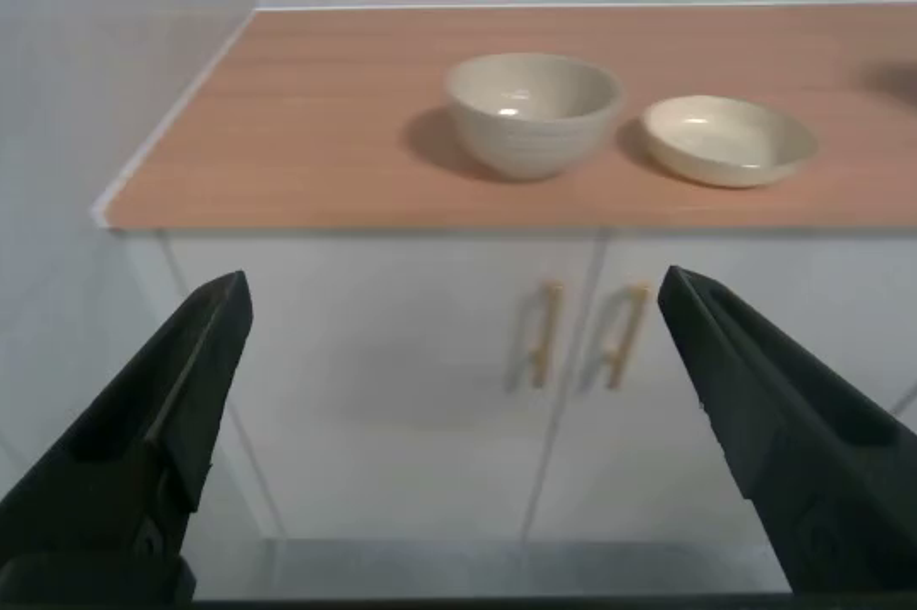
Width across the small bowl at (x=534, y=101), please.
Approximately 12.1 cm.

